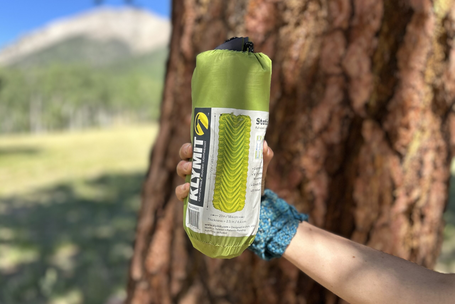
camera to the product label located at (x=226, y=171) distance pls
459 mm
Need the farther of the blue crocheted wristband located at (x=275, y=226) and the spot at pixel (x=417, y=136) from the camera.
the spot at pixel (x=417, y=136)
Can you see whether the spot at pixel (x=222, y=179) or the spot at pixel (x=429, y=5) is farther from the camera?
the spot at pixel (x=429, y=5)
